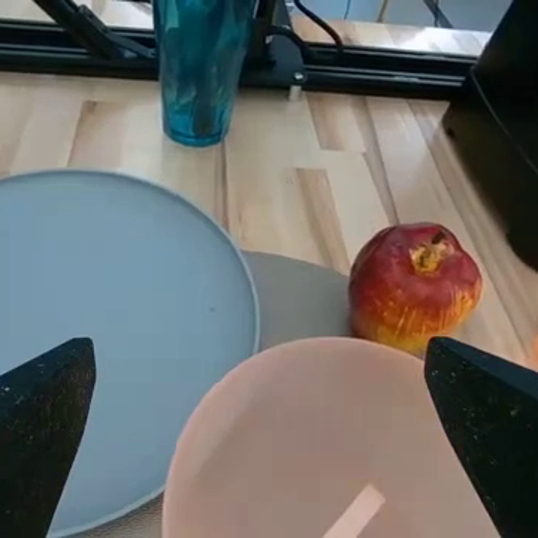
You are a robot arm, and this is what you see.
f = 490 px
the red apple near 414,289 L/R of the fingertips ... right
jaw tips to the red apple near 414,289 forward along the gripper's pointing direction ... 6.0 inches
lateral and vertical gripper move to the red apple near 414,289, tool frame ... right: 3.8 inches, down: 1.9 inches
